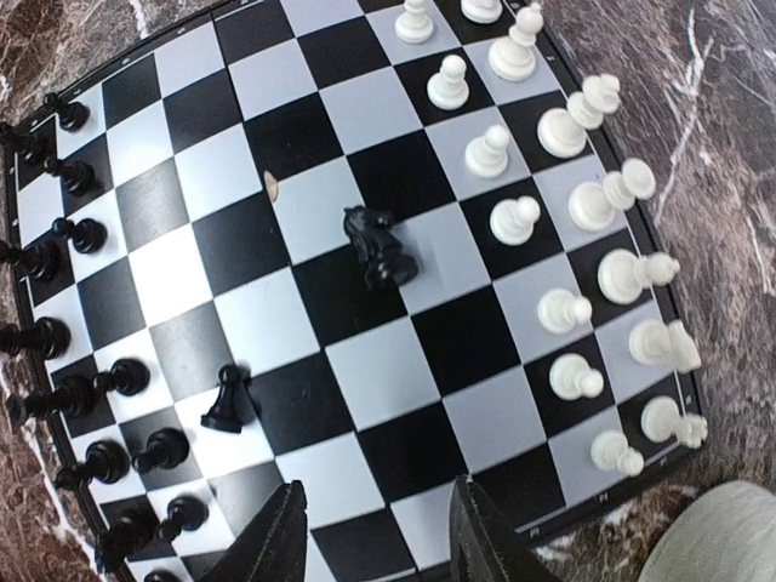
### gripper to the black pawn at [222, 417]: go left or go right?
left

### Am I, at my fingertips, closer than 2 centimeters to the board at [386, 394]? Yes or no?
no

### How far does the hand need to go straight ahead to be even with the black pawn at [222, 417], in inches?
~1.5 inches

